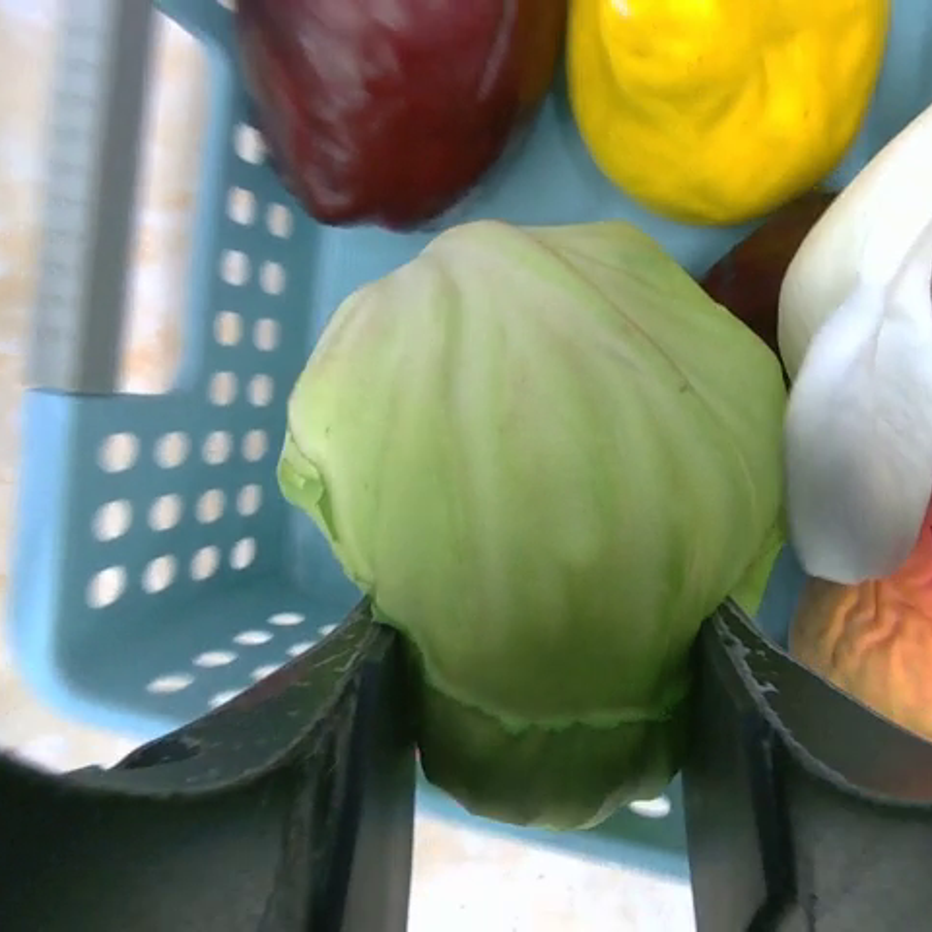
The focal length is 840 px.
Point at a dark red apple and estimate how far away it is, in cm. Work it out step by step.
Location: (400, 86)
Endpoints: (259, 114), (534, 114)
Size in pixels = 534 - 259 = 275 px
Actual size ~ 5.7 cm
Distance from the camera = focal length * actual size / size in pixels = 840 * 5.7 / 275 = 17.4 cm
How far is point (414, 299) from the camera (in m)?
0.120
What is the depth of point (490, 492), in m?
0.111
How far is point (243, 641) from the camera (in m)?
0.203
